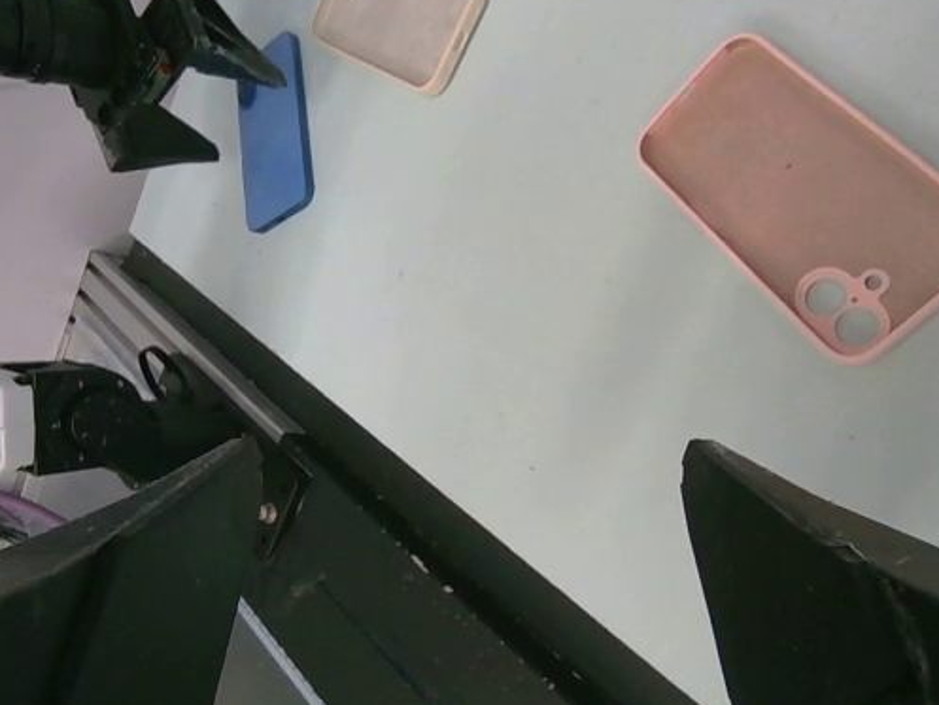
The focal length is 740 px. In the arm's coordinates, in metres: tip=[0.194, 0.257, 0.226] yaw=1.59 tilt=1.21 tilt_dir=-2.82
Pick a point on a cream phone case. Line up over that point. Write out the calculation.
Cream phone case: pixel (399, 12)
Where the gripper would land: (788, 490)
Error right in the picture ≈ -0.210 m
Error up in the picture ≈ 0.319 m
Picture right, in the arm's axes = (cos(yaw), sin(yaw)) = (cos(1.59), sin(1.59)) = (-0.019, 1.000)
Picture up, in the arm's axes = (-sin(yaw), cos(yaw)) = (-1.000, -0.019)
Move = error right × picture right + error up × picture up = -0.210 × (-0.019, 1.000) + 0.319 × (-1.000, -0.019) = (-0.315, -0.216) m
Goal = tip + move = (0.194, 0.257) + (-0.315, -0.216) = (-0.121, 0.041) m
Length of the move = √((-0.315)² + (-0.216)²) = 0.382 m
Already lined up (within 0.02 m)? 0.382 ≥ 0.02, so no
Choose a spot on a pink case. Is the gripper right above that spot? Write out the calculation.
Pink case: pixel (849, 229)
Where the gripper would land: (788, 490)
Error right in the picture ≈ 0.037 m
Error up in the picture ≈ 0.102 m
Picture right, in the arm's axes = (cos(yaw), sin(yaw)) = (cos(1.59), sin(1.59)) = (-0.019, 1.000)
Picture up, in the arm's axes = (-sin(yaw), cos(yaw)) = (-1.000, -0.019)
Move = error right × picture right + error up × picture up = 0.037 × (-0.019, 1.000) + 0.102 × (-1.000, -0.019) = (-0.103, 0.035) m
Goal = tip + move = (0.194, 0.257) + (-0.103, 0.035) = (0.091, 0.292) m
Length of the move = √((-0.103)² + 0.035²) = 0.109 m
Lined up (within 0.02 m)? 0.109 ≥ 0.02, so no
